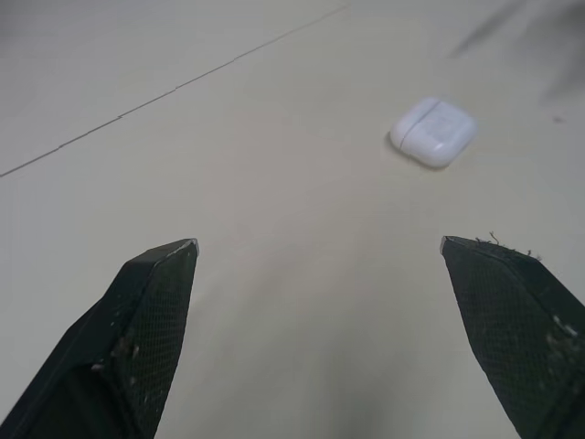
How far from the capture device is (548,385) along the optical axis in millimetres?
61

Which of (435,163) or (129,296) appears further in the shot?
(435,163)

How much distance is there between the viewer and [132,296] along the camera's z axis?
65mm

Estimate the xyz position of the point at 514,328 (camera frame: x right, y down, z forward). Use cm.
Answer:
(4.3, 2.1, 6.9)

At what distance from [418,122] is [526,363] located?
21.5 cm

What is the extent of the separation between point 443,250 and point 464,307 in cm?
1.9

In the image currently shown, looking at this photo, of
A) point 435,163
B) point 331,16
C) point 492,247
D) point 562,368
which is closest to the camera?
point 562,368

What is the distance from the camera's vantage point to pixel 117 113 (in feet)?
0.885

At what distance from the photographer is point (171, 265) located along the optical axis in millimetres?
81

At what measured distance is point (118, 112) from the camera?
0.270 metres

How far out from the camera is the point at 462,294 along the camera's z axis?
0.091 metres

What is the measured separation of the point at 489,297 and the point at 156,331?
0.071m

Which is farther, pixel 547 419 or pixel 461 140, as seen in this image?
pixel 461 140

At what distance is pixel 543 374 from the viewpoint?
0.062m

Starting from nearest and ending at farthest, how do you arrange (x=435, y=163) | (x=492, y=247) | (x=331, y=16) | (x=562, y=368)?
(x=562, y=368) < (x=492, y=247) < (x=435, y=163) < (x=331, y=16)

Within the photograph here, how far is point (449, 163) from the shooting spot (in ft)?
0.801

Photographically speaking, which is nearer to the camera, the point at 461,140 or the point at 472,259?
the point at 472,259

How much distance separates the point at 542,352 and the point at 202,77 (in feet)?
0.992

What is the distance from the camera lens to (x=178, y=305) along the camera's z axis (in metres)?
0.085

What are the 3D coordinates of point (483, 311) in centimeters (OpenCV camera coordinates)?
(4.3, 2.1, 8.0)

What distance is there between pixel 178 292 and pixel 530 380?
75mm

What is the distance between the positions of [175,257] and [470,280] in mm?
71

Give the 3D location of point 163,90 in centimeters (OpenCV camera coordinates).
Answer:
(-10.5, -10.5, 28.8)
